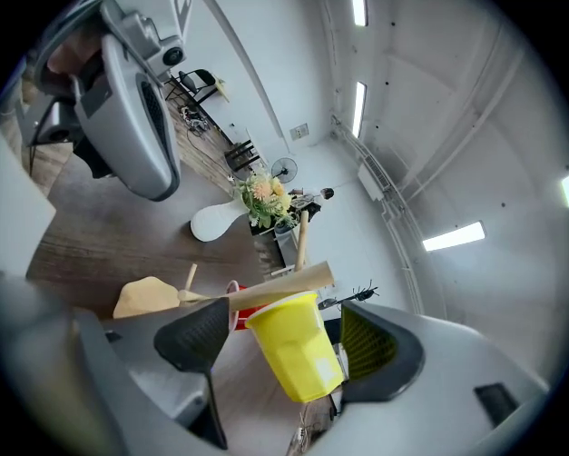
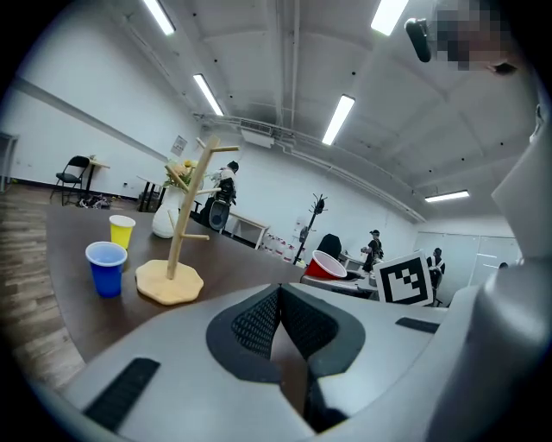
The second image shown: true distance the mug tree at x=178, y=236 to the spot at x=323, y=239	3.27 metres.
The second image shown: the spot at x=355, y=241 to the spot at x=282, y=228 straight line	2.07 metres.
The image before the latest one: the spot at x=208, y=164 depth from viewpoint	2.01 metres.
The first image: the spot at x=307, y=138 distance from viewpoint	3.77 metres.
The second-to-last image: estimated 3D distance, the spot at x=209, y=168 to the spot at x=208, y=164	0.08 metres.
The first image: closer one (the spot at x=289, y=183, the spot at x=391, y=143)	The spot at x=391, y=143.
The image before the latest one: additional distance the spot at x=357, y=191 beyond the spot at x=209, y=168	1.32 metres.
